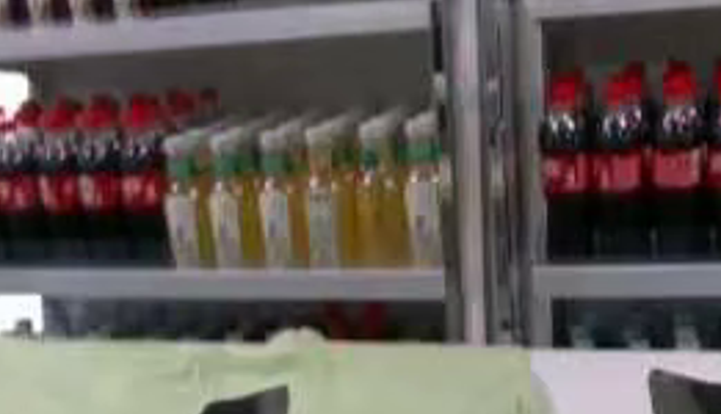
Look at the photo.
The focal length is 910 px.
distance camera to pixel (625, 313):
132.8 centimeters
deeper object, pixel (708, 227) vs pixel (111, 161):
Pixel (111, 161)
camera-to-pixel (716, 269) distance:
107.3 centimeters
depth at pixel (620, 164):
112.1 centimeters
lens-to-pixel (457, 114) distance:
107.0 centimeters
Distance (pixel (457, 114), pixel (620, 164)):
22.7 centimeters
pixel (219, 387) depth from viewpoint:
64.9 centimeters
